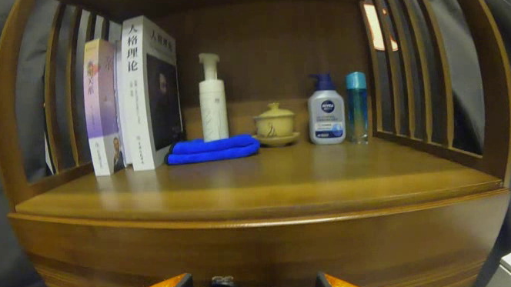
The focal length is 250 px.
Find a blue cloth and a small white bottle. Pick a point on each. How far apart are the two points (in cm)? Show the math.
Blue cloth: pixel (235, 147), depth: about 35.5 cm
Small white bottle: pixel (212, 85), depth: about 37.6 cm
Offset in the image plane: about 12.9 cm
Depth offset = 37.6 - 35.5 = 2.1 cm
Distance = sqrt(offset in the image plane^2 + depth offset^2) = sqrt(12.9^2 + 2.1^2) = 13.1 cm
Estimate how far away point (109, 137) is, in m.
0.311
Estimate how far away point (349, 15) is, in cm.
41.3
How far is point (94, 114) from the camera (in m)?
0.285
